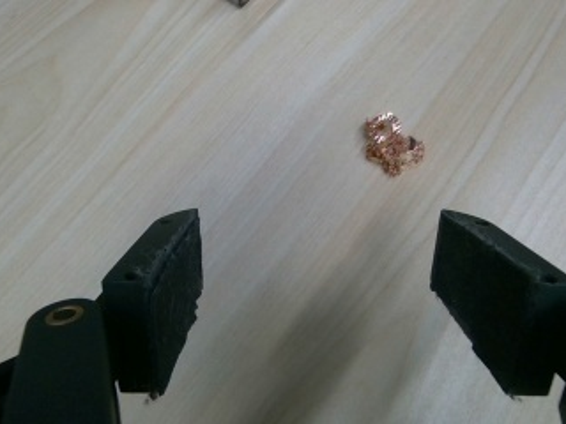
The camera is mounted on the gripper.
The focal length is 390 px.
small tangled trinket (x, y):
x=391, y=145
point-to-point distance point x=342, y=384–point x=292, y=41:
0.137 m
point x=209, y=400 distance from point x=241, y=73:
0.126 m
